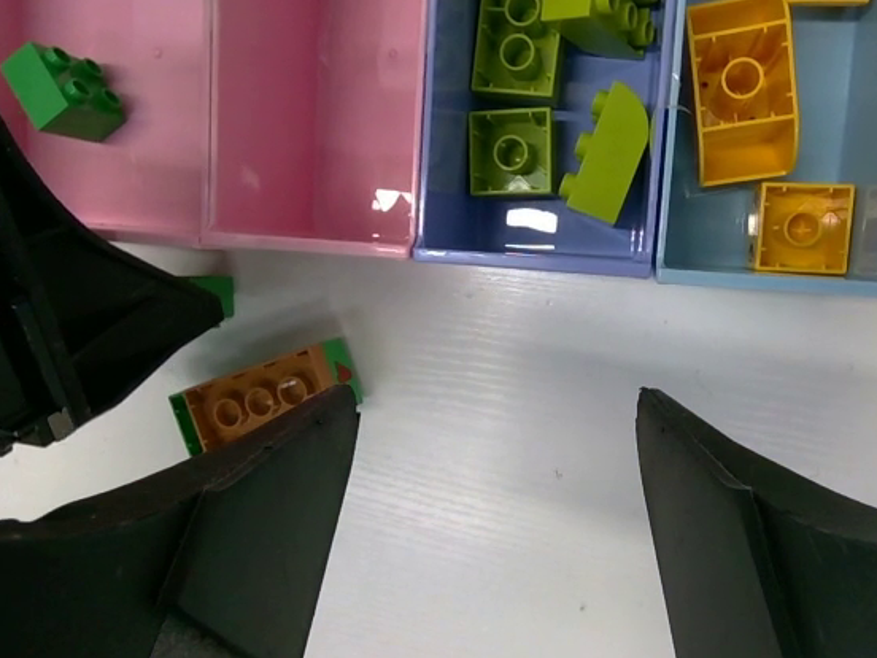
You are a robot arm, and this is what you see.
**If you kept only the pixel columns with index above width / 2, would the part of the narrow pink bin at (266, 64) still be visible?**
no

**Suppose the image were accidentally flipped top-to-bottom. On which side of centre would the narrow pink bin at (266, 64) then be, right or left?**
left

